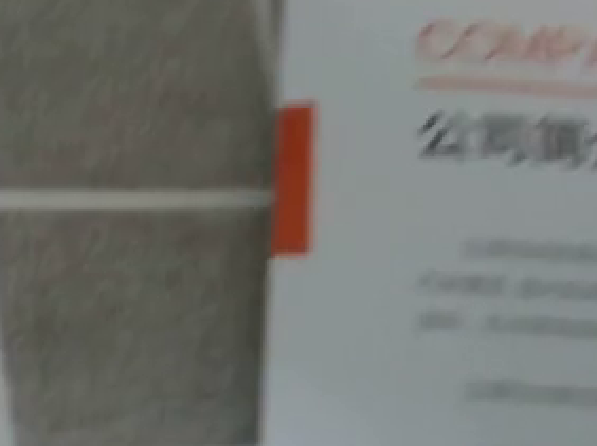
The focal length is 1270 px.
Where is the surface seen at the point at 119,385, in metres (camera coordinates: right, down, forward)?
(-0.029, 0.026, 0.206)

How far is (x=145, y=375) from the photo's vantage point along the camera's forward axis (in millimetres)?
208

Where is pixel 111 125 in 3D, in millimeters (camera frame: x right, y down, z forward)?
(-32, -17, 225)

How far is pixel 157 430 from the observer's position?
20.5 centimetres

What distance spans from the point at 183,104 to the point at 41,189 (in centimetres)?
3.2

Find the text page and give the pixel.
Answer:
(589, 337)

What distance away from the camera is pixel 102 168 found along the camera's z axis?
22.1 centimetres

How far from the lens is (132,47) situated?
9.18 inches

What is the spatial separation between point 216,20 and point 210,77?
13 mm

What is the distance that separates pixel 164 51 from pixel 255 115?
0.020m

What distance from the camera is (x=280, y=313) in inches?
8.01

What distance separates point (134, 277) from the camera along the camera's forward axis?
215 mm

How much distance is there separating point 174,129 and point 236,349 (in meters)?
0.042

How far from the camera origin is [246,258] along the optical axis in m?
0.223

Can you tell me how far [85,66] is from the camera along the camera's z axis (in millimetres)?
228
